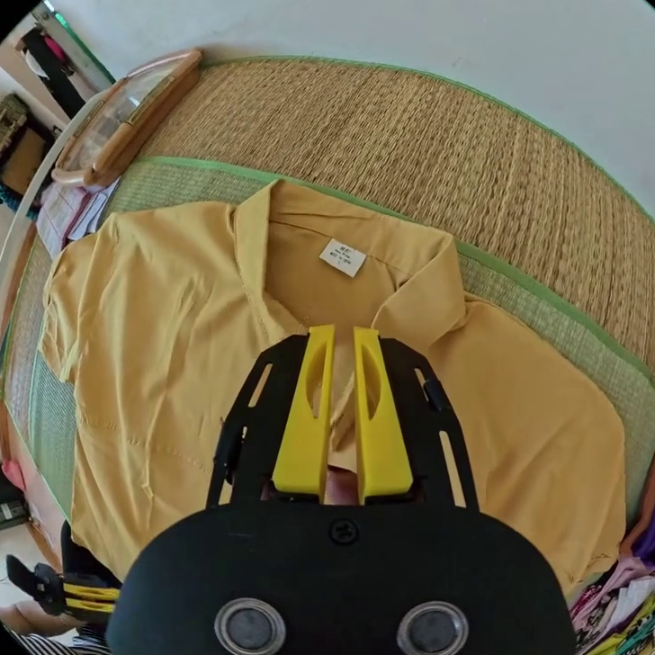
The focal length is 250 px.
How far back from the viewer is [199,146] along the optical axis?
261 mm

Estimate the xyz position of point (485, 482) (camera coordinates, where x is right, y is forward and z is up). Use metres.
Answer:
(0.132, 0.161, -0.131)

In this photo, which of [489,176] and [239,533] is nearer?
[239,533]

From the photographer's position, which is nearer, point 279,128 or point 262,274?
point 262,274

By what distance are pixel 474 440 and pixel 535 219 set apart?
21.8cm

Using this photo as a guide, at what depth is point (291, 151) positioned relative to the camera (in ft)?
0.767

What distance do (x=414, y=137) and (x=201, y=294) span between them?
10.53 inches

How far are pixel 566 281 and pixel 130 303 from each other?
458mm

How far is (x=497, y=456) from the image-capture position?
16.2cm

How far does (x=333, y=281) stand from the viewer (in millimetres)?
205

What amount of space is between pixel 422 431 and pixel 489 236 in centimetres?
20.5

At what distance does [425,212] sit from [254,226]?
150 millimetres

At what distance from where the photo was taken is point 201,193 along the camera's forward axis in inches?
9.62

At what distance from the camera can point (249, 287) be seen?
200 mm

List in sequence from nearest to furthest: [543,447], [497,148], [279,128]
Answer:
[543,447]
[497,148]
[279,128]

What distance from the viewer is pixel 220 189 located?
0.790ft

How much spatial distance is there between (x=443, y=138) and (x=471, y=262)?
146mm

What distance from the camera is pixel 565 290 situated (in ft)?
0.565

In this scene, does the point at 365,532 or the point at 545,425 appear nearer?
the point at 365,532

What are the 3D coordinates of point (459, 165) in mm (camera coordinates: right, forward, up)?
(128, 201, 163)

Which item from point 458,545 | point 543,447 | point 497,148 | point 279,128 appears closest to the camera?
point 458,545

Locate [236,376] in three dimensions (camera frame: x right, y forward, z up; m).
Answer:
(-0.080, 0.210, -0.042)

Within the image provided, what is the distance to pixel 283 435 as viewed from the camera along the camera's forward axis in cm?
7.0
